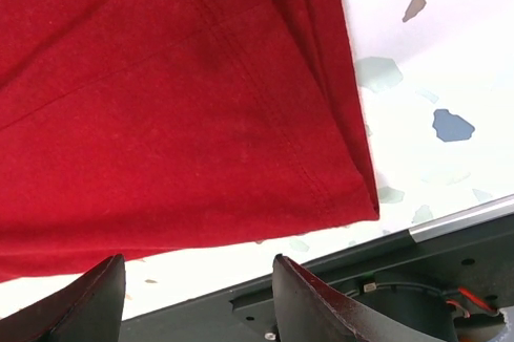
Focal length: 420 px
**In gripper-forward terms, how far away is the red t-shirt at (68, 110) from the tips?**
Still 7.5cm.

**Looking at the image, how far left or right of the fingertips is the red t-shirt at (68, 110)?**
Looks like 6.0cm left.

